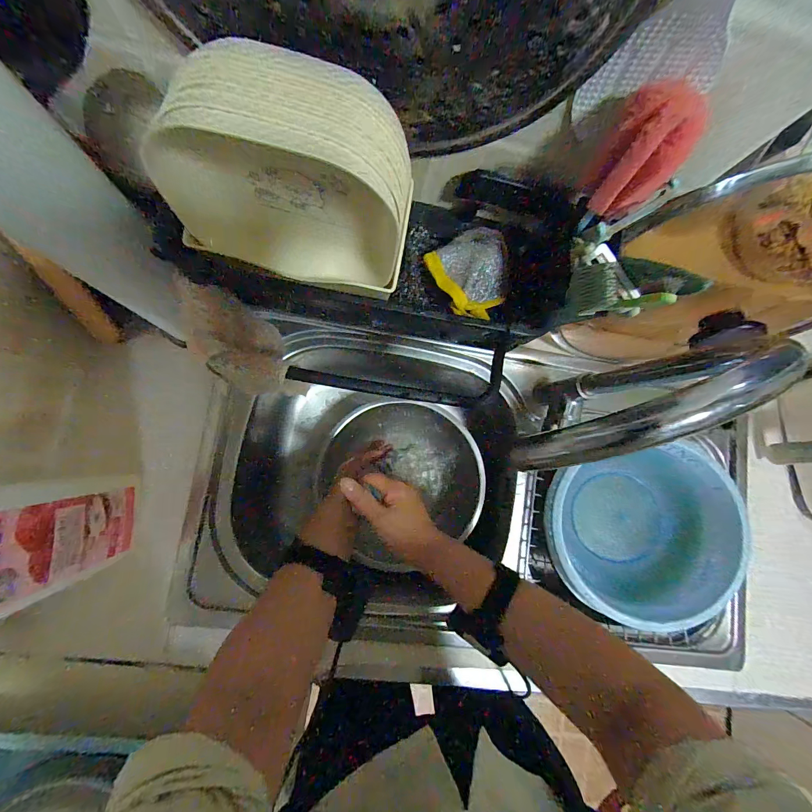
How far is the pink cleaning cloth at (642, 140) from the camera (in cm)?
21.3
